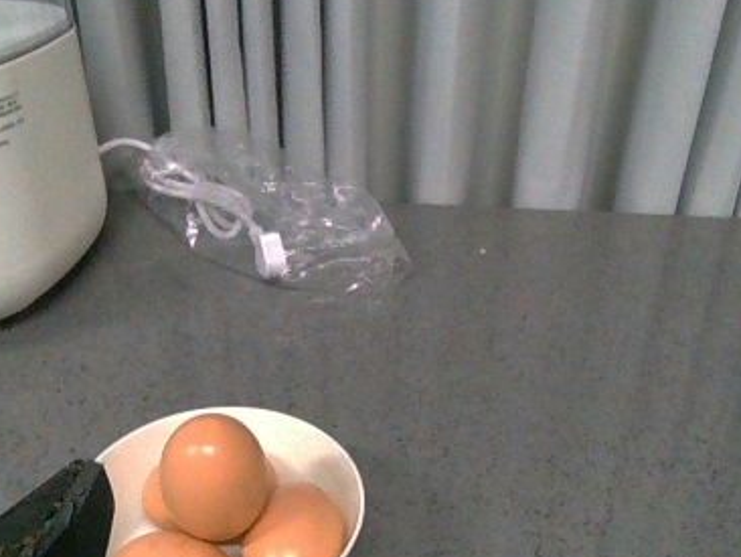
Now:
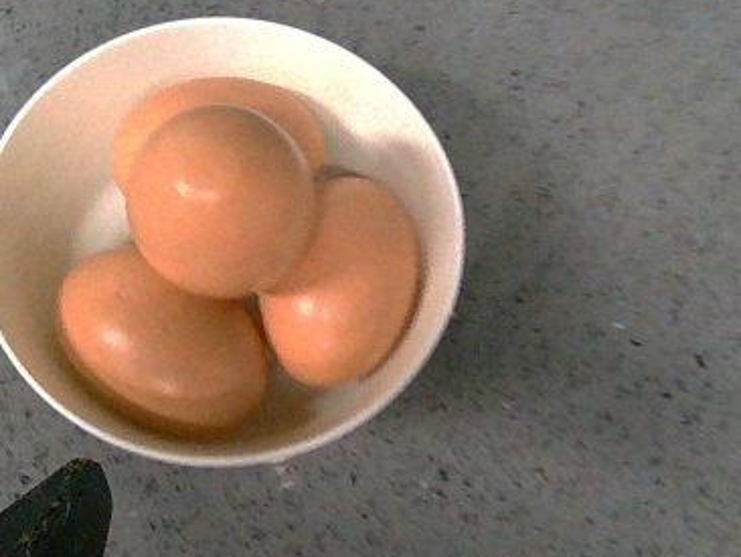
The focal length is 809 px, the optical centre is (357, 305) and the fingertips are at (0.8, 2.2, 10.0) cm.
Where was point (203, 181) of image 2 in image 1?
[203, 442]
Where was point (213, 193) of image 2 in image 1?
[209, 448]
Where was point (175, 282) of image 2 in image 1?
[186, 527]
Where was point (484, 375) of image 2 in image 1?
out of view
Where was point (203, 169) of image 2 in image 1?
[203, 437]
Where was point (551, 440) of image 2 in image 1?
out of view
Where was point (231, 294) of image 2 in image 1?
[221, 526]
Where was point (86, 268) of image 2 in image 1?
[130, 541]
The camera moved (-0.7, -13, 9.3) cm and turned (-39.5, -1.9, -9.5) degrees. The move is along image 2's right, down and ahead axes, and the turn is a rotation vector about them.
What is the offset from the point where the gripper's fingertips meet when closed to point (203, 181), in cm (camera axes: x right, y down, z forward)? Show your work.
In image 1: (203, 442)
Lens distortion: small
Corrected for the turn = (203, 442) rotated by (39.5, 1.9, 9.5) degrees = (240, -188)
Shift in y = -188 - 181 = -369 px
Pixels from centre = -188 - 305 = -493 px
Depth = (focal length * move down - pixels from centre * move ahead) / shift = (809 * (-13) - (-493) * 9.3) / (-369) = (-10517 - (-4584.9)) / (-369) = -5932.1 / (-369) = 16.1 cm
Right of the camera = (x - centre x) * depth / focal length = (203 - 357) * 16.1 / 809 = -3.1 cm
Down from the camera = (y - centre y) * depth / focal length = (181 - 305) * 16.1 / 809 = -2.5 cm
Offset = (right, down, depth) - fingertips = (-3.1, -2.5, 16.1) - (0.8, 2.2, 10.0) = (-3.9, -4.7, 6.1) cm
Between the fingers? no
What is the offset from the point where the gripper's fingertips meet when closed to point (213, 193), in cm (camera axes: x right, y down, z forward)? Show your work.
In image 1: (209, 448)
Lens distortion: small
Corrected for the turn = (209, 448) rotated by (39.5, 1.9, 9.5) degrees = (246, -179)
Shift in y = -179 - 193 = -372 px
Pixels from centre = -179 - 305 = -484 px
Depth = (focal length * move down - pixels from centre * move ahead) / shift = (809 * (-13) - (-484) * 9.3) / (-372) = (-10517 - (-4501.2)) / (-372) = -6015.8 / (-372) = 16.2 cm
Right of the camera = (x - centre x) * depth / focal length = (213 - 357) * 16.2 / 809 = -2.9 cm
Down from the camera = (y - centre y) * depth / focal length = (193 - 305) * 16.2 / 809 = -2.2 cm
Offset = (right, down, depth) - fingertips = (-2.9, -2.2, 16.2) - (0.8, 2.2, 10.0) = (-3.7, -4.4, 6.2) cm
Between the fingers? no
